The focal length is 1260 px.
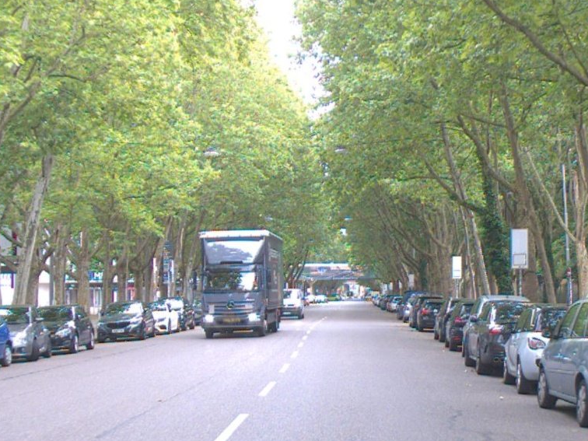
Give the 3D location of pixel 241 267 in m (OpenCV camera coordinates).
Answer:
(-1.95, 1.70, 47.10)

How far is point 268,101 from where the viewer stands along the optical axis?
240 ft

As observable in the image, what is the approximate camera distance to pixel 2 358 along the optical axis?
30.6m

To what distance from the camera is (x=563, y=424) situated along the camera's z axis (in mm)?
15559

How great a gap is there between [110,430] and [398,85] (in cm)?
2484

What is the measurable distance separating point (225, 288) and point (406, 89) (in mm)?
13076

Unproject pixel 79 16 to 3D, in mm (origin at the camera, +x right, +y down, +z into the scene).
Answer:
(-5653, -5137, 33986)

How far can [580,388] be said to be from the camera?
15.9 m

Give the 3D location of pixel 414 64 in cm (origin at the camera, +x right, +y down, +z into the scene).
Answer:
(293, -361, 3072)

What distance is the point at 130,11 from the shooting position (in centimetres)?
3398

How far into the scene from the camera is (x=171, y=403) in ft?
59.3

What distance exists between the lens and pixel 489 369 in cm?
2557

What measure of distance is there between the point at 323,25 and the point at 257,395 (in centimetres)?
2645

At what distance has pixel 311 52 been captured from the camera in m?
53.1

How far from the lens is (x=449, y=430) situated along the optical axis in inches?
561
